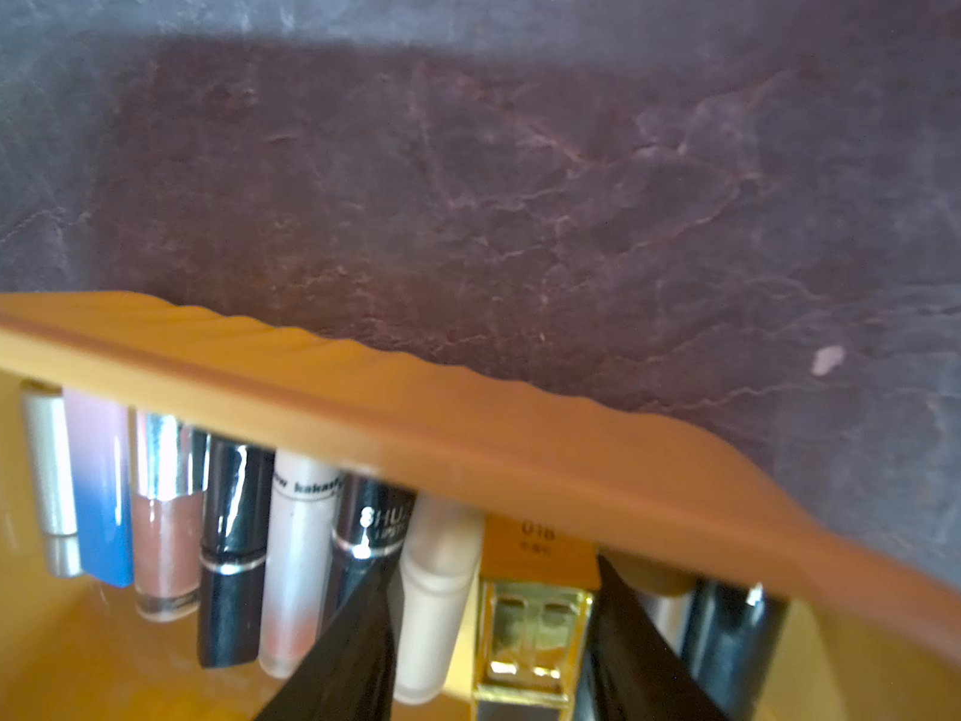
1. Would the gripper have to move left or right to meet the lipstick near [239, 471]?
left
2. 1 centimetre forward along the gripper axis — would that still leave it short of the lipstick near [239, 471]?
yes
3. What vertical jog, in the gripper frame, puts the fingertips in line with the lipstick near [239, 471]? Round it. Say it as you would aloud.
up: one centimetre
